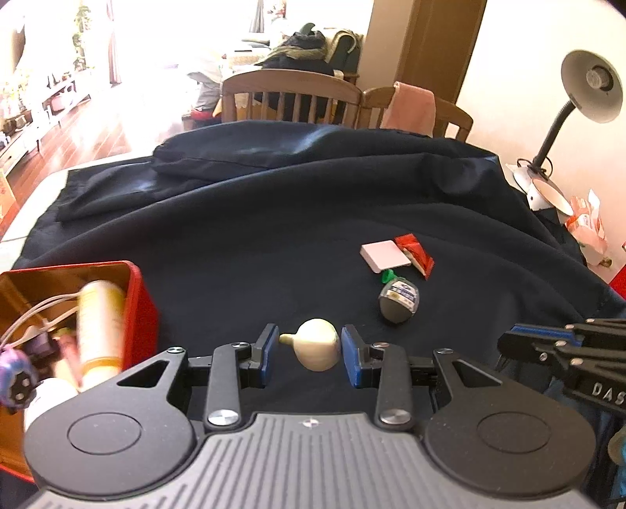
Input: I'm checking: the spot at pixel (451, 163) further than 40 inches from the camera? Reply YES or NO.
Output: NO.
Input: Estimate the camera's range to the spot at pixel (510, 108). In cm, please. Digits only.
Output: 73.2
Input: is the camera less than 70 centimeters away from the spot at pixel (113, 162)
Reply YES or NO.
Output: YES.
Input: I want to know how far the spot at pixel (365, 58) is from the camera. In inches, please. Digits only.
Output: 63.3
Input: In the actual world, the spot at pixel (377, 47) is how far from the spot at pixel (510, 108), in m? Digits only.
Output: 1.245
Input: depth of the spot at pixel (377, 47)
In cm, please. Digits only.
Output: 154.9
